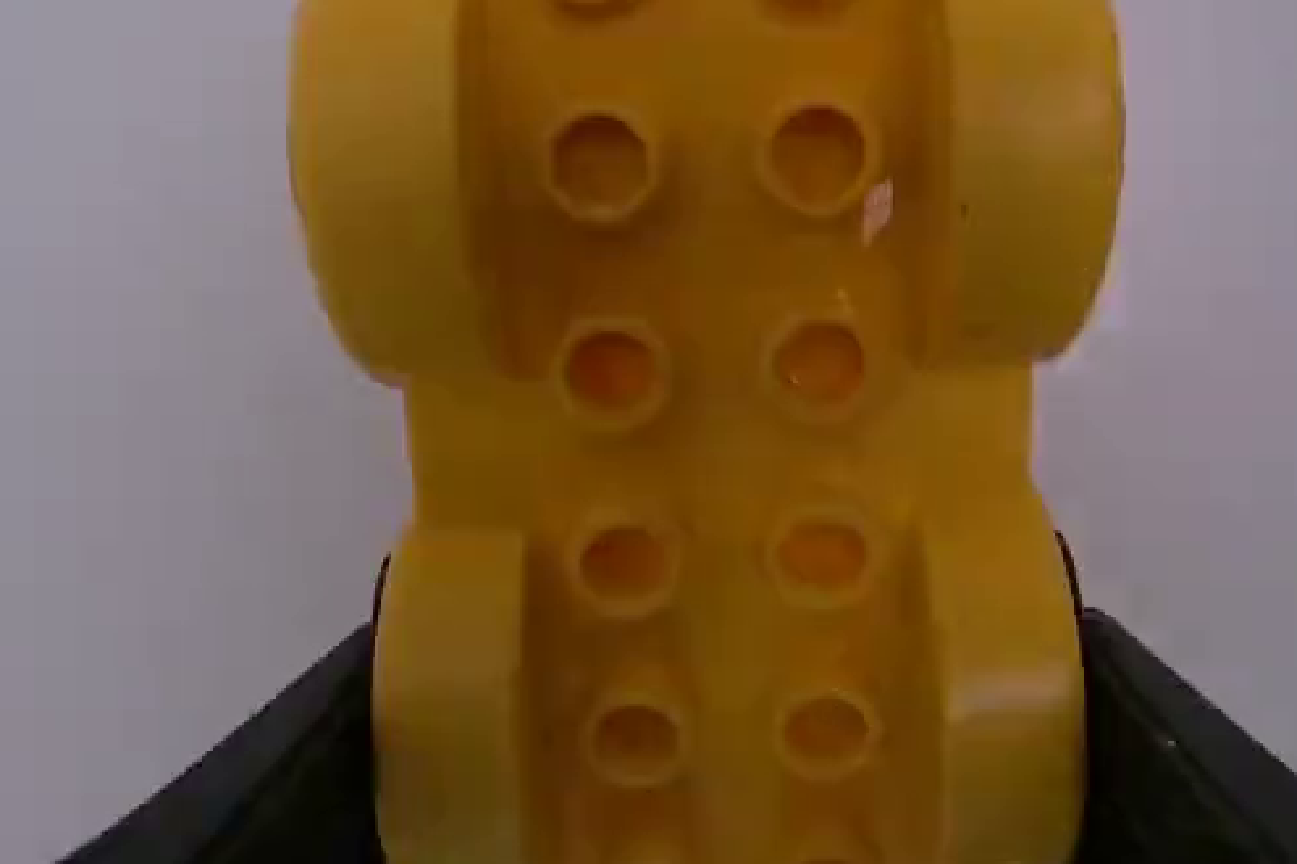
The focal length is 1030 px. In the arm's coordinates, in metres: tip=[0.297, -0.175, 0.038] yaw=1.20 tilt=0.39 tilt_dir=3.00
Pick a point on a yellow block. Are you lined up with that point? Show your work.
Yellow block: pixel (710, 137)
Where the gripper would land: (734, 670)
Offset right in the image: about 0.000 m
Offset up in the image: about 0.048 m
Image right, in the arm's axes = (cos(yaw), sin(yaw)) = (cos(1.20), sin(1.20)) = (0.362, 0.932)
Image up, in the arm's axes = (-sin(yaw), cos(yaw)) = (-0.932, 0.362)
Move = offset right * image right + offset up * image up = 0.000 * (0.362, 0.932) + 0.048 * (-0.932, 0.362) = (-0.045, 0.017) m
New position = tip + move = (0.297, -0.175) + (-0.045, 0.017) = (0.252, -0.158) m
Length of the move = sqrt((-0.045)^2 + 0.017^2) = 0.048 m
Lined up (within 0.02 m)? 0.048 >= 0.02, so no
